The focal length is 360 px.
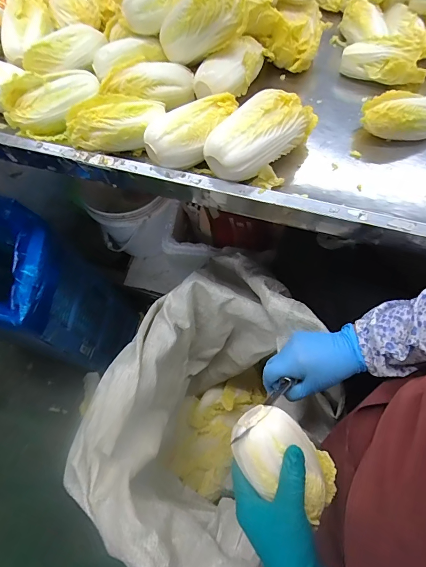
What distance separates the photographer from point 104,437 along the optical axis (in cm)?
56.2

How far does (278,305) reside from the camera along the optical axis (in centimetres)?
57.0

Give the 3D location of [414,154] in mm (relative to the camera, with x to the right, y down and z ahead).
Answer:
(286, -184, 498)

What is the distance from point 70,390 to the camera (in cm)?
125.3

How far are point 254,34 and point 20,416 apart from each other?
4.111ft

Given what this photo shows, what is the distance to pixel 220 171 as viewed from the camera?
454 mm

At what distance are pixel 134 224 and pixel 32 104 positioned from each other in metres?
0.43

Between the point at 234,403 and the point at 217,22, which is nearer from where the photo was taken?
the point at 217,22

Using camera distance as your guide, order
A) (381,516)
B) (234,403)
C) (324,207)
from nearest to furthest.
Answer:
(381,516), (324,207), (234,403)

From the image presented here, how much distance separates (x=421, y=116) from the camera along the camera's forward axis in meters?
0.46

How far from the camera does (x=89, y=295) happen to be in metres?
0.99

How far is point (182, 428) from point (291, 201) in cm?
65.3

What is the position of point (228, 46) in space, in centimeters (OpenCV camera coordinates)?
(2.2, -32.8, 48.2)

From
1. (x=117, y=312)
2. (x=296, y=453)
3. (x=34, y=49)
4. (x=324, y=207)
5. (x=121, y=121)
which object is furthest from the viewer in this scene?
(x=117, y=312)

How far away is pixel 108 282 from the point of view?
1.08 metres

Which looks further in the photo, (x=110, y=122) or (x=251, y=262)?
(x=251, y=262)

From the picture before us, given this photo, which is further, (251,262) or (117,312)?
(117,312)

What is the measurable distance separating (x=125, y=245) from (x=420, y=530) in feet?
3.36

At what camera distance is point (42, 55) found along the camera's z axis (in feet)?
1.74

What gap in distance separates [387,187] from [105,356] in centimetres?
90.5

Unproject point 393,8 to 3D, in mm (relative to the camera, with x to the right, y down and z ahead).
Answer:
(286, -437, 550)

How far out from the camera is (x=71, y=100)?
1.700ft

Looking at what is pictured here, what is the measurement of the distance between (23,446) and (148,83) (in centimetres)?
117.4
